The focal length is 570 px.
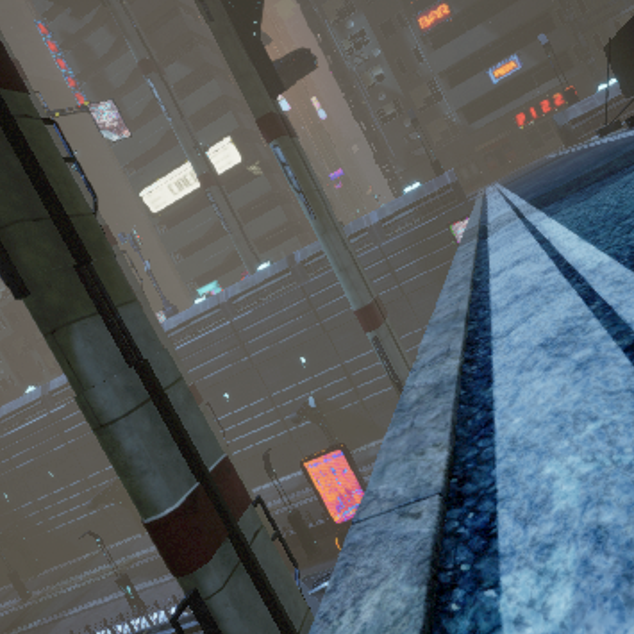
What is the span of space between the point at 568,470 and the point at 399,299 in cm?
3596

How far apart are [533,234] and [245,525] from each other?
8.45 meters

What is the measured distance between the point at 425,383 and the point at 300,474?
4015 cm

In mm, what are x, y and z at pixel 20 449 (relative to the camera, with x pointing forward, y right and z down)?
(48700, -24114, 10736)

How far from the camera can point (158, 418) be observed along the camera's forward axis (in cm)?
1042

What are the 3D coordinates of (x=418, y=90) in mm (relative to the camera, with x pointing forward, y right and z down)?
(45137, 8311, -18365)

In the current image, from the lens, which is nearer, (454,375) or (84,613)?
(454,375)

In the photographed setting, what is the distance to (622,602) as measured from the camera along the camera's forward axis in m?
0.90

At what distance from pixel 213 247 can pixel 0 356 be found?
30723 mm

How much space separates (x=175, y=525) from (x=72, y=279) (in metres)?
4.55

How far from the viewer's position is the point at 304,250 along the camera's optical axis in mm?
38684

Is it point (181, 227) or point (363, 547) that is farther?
point (181, 227)

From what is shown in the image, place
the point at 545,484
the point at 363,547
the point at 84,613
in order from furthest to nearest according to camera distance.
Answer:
the point at 84,613, the point at 363,547, the point at 545,484

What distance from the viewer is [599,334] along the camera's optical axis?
202 cm

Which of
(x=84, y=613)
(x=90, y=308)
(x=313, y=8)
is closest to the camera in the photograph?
(x=90, y=308)

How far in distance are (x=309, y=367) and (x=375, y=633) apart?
128 ft

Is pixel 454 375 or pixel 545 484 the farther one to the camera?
pixel 454 375

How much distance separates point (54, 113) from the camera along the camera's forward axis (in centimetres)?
2884

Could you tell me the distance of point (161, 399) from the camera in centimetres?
1056

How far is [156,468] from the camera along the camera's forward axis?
988cm

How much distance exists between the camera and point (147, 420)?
10170 mm

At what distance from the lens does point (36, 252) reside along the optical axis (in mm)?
9554

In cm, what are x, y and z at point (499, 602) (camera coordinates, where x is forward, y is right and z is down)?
(109, 35, 54)
